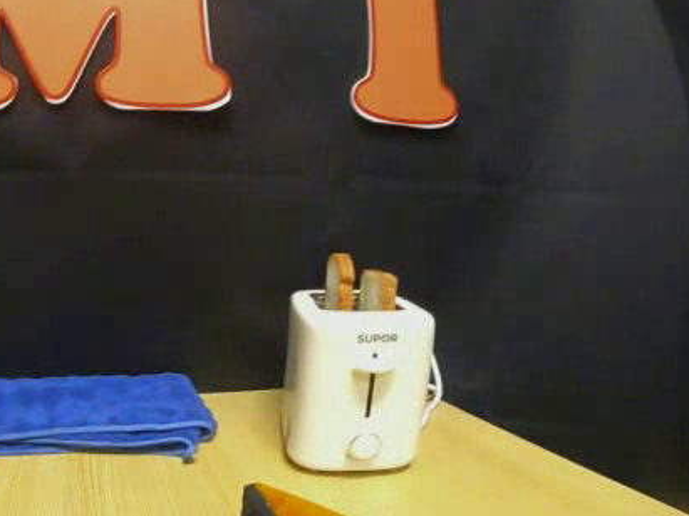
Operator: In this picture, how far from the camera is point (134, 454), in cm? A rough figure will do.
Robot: Close to 49cm.
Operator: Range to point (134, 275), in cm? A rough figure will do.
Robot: It's about 63cm away.
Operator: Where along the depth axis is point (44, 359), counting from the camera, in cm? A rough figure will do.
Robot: I'd estimate 59cm.
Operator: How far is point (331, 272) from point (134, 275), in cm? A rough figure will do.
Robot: Best guess: 24cm.
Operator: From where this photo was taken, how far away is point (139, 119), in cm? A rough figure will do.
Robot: Depth: 60cm.
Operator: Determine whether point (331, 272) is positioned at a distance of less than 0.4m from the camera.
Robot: Nope
